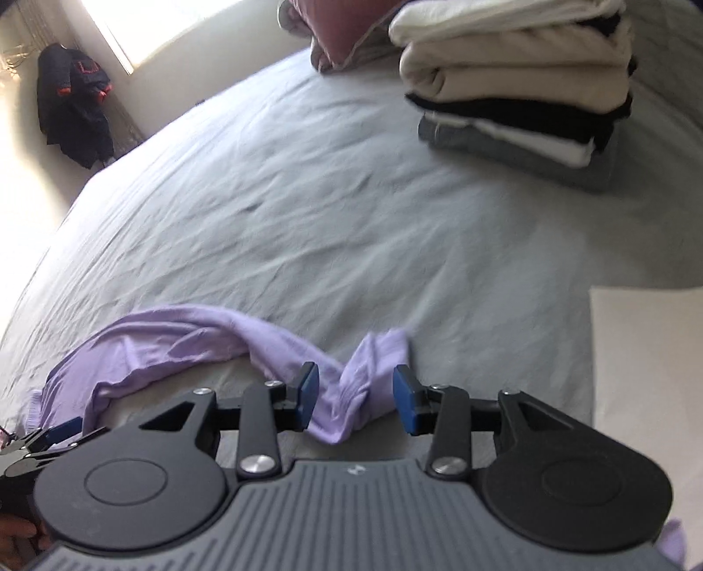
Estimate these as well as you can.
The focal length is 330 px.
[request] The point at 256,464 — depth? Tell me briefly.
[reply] It's 55 mm away.
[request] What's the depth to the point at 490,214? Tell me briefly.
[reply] I'd say 250 mm.
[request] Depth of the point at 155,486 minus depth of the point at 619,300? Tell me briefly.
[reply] Something like -113 mm.
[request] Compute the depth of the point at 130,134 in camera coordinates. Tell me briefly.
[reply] The depth is 2007 mm.
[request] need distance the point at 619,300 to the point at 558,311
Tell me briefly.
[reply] I get 44 mm.
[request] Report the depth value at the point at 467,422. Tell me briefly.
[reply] It's roughly 77 mm from the lens.
